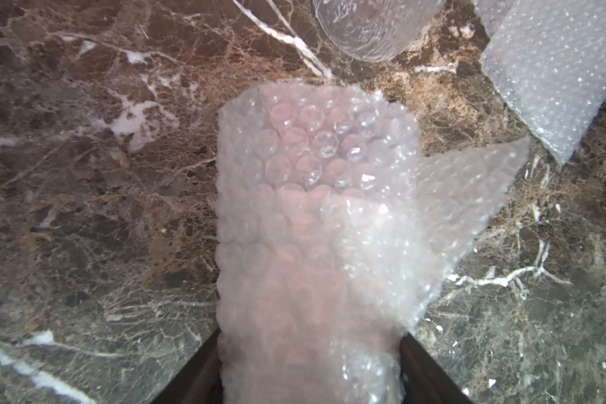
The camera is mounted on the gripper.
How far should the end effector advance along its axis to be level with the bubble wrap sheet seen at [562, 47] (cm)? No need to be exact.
19 centimetres ahead.
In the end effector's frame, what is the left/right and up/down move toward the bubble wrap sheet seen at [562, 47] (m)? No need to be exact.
The gripper should go 0.24 metres right and 0.11 metres up.
